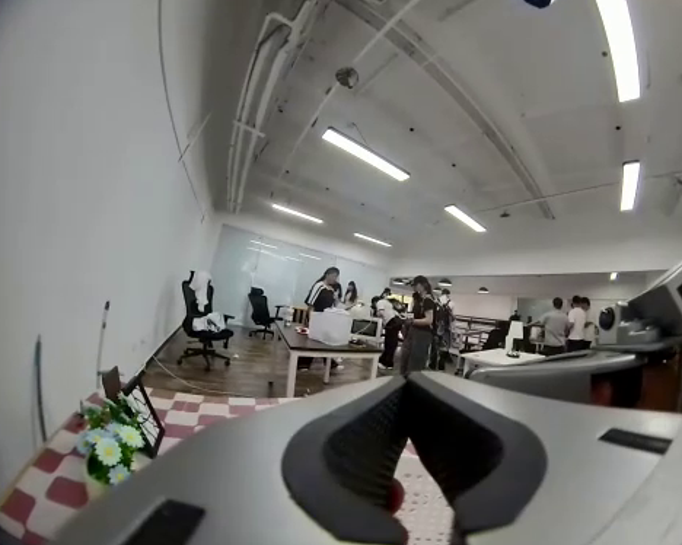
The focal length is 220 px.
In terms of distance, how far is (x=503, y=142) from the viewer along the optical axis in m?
1.882

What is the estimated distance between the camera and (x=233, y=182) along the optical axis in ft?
11.531

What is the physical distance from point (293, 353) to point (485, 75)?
9.810 feet

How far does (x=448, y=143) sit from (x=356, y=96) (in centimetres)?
143.6

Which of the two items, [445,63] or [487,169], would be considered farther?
[487,169]

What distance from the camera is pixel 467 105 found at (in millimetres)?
1708

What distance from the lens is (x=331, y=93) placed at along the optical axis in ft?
5.622

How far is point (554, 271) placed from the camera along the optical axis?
10.053 feet

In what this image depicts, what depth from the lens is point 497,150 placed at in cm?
216.8

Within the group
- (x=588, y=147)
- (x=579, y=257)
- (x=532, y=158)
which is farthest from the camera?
(x=579, y=257)

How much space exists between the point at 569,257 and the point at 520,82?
362.6 cm

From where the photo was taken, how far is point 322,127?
304.5 centimetres

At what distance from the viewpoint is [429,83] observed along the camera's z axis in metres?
1.793

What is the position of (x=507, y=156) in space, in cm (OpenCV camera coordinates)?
(217.9, -161.9, 218.8)

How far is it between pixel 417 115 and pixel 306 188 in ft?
10.848

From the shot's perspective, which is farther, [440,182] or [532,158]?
[440,182]

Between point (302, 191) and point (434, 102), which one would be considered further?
point (302, 191)

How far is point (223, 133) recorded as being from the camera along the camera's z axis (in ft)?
9.103

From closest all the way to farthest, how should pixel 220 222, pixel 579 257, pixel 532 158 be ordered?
pixel 532 158, pixel 579 257, pixel 220 222

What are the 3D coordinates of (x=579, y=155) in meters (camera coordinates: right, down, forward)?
(3.004, -1.595, 1.556)

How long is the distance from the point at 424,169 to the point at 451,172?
46.4cm

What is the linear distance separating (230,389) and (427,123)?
3.900 m

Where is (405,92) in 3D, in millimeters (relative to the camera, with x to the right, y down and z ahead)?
(628, -2097, 2022)
